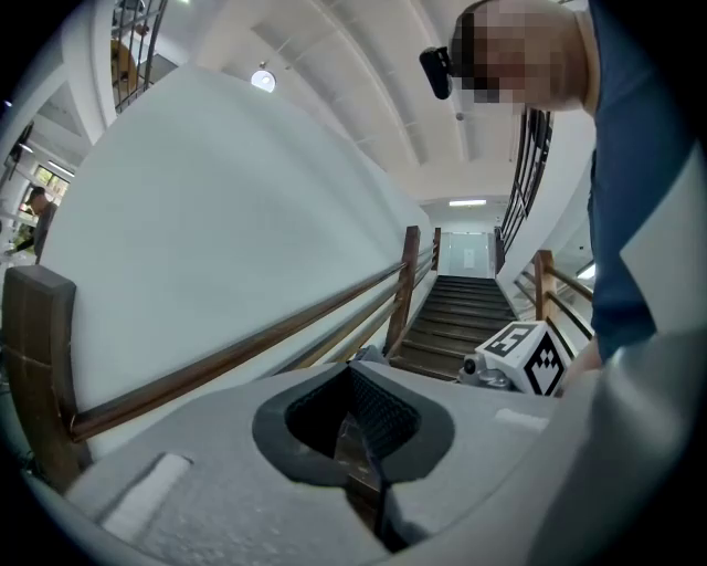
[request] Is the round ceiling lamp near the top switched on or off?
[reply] Switched on
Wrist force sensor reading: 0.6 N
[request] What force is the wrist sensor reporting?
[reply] 0.6 N
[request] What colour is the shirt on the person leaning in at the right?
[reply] Dark blue
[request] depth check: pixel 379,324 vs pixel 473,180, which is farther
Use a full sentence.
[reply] Between pixel 379,324 and pixel 473,180, the object deeper in the scene is pixel 473,180.
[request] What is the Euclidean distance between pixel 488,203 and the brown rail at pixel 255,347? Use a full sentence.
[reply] The Euclidean distance from pixel 488,203 to the brown rail at pixel 255,347 measures 6.24m.
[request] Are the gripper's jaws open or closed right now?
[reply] The gripper is open, with a gap between its jaws.
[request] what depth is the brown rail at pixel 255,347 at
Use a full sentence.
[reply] From where the picture was taken, the brown rail at pixel 255,347 is about 0.48m away.
